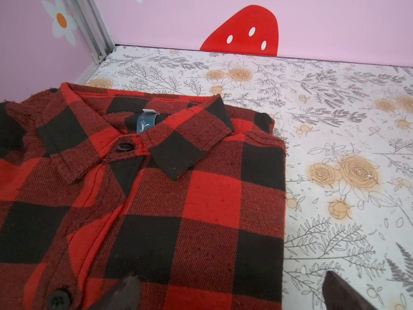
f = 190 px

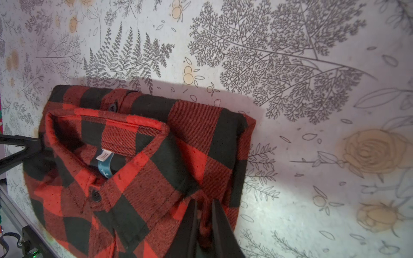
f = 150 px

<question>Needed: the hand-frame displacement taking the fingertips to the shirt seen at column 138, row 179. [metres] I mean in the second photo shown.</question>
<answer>0.048 meters left, 0.004 meters up and 0.020 meters forward.</answer>
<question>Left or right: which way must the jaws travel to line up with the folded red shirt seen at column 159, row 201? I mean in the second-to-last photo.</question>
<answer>Left.</answer>
